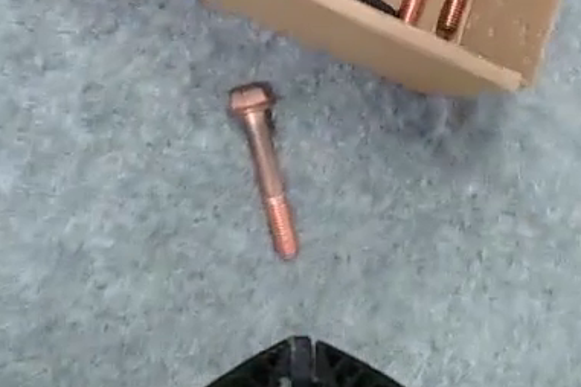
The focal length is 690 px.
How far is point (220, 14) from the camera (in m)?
0.289
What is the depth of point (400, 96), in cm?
33.0
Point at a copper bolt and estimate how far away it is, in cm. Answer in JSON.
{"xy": [250, 101], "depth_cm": 28.5}
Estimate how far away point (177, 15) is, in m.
0.282
